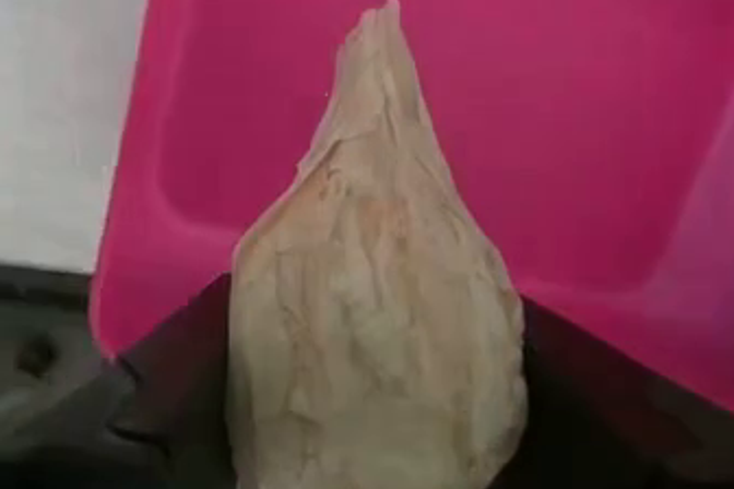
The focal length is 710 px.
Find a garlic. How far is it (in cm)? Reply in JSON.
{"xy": [376, 383], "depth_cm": 7.1}
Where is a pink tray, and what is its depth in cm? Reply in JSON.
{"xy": [697, 14], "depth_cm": 20.2}
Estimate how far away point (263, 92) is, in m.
0.19
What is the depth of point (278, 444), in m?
0.07
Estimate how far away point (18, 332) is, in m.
0.20
